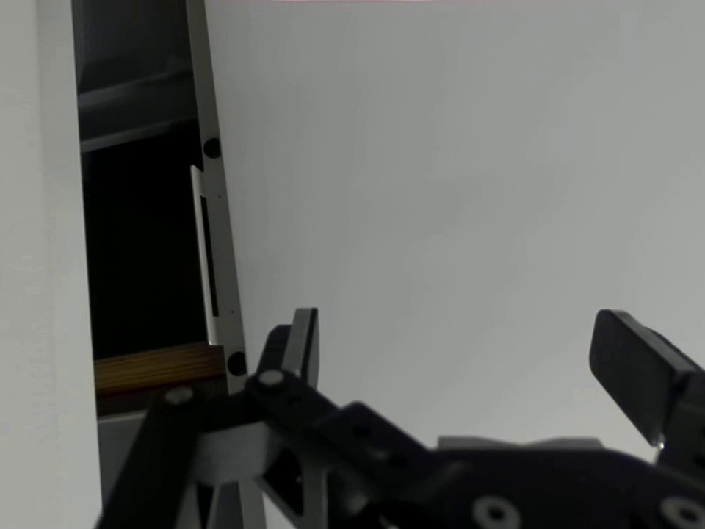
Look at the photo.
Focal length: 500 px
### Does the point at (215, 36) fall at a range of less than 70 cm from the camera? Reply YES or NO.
YES

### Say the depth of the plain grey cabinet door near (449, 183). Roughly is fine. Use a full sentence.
From the look of it, the plain grey cabinet door near (449, 183) is 31 cm from the camera.

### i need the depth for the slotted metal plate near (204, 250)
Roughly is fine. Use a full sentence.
The slotted metal plate near (204, 250) is at a depth of 33 cm.

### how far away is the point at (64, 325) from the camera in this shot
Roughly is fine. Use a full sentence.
The picture puts the point at (64, 325) at a depth of 19 cm.

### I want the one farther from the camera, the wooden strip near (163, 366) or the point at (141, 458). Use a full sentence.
For the wooden strip near (163, 366) versus the point at (141, 458), the deeper object is the wooden strip near (163, 366).

